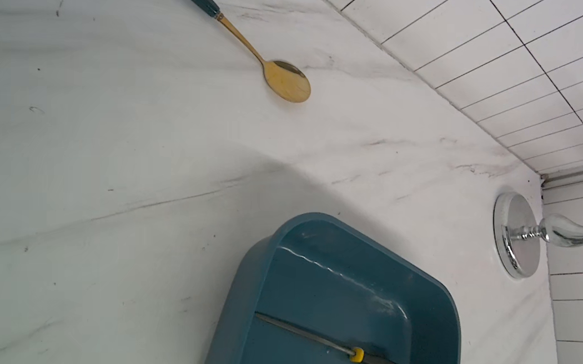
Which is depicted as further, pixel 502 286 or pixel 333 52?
pixel 502 286

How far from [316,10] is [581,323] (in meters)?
0.780

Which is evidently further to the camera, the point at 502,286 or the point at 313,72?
the point at 502,286

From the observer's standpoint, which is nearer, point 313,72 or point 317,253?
point 317,253

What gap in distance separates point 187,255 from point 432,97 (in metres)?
0.428

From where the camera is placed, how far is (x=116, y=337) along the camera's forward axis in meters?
0.263

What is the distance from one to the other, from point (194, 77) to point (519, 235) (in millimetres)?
578

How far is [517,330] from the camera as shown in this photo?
579mm

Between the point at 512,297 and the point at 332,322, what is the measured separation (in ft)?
1.385

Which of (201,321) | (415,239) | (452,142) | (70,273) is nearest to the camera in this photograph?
(70,273)

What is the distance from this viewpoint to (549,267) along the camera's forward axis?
0.755m

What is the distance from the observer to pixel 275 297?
0.328m

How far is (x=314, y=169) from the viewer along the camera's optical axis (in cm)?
38.7

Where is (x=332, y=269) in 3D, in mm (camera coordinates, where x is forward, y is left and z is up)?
(367, -44, -82)

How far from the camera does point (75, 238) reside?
0.263 metres

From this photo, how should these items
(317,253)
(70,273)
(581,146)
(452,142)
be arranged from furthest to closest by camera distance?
1. (581,146)
2. (452,142)
3. (317,253)
4. (70,273)

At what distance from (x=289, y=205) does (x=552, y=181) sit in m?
0.752

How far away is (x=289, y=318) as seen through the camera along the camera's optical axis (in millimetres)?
331

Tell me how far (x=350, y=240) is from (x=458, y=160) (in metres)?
0.343

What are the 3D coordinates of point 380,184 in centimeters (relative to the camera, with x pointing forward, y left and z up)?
(44.5, -11.2, -0.3)

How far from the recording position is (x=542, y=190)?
79.7cm

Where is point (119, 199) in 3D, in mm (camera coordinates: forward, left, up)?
(281, 112, -12)

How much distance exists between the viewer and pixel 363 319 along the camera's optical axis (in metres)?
0.377
